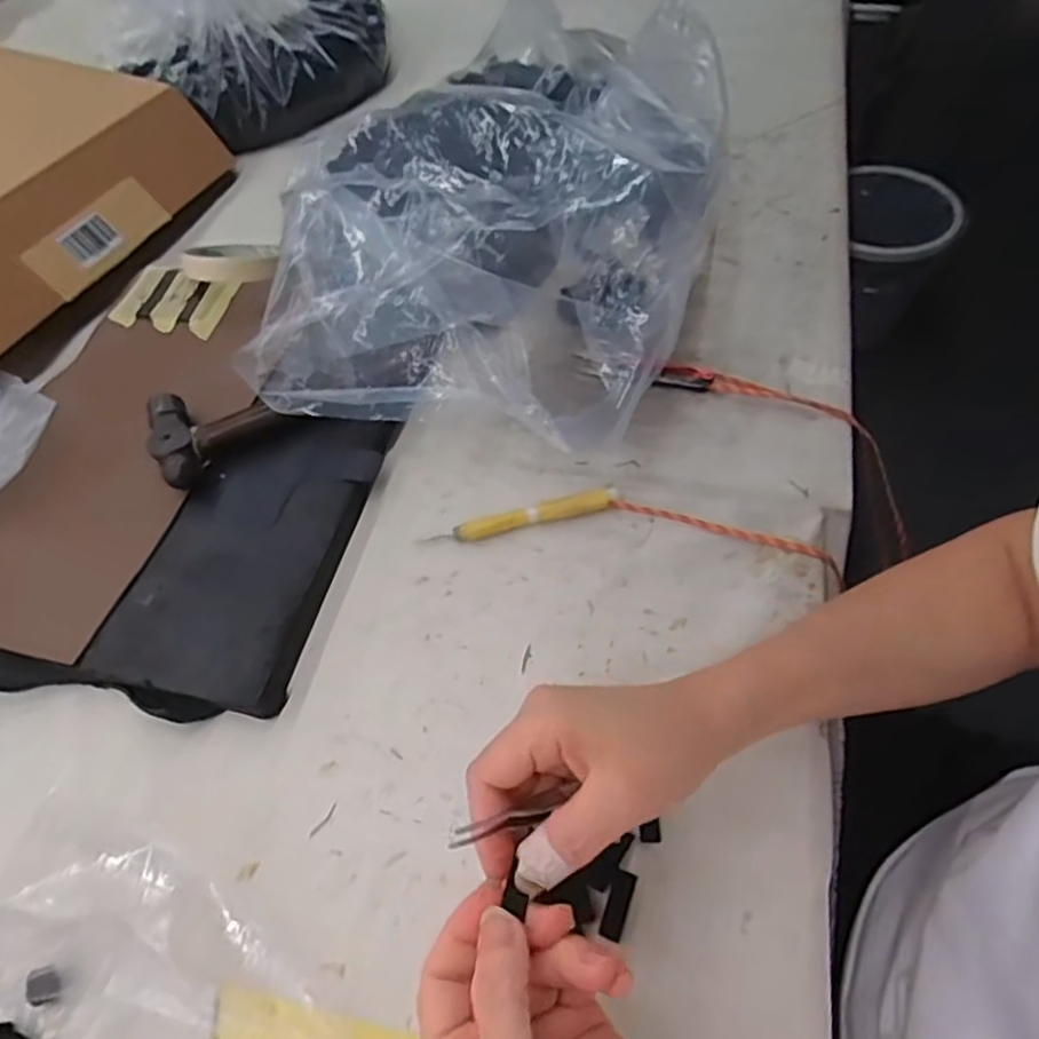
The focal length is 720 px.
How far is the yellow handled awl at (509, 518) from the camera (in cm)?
45.5
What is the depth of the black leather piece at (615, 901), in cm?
33.1
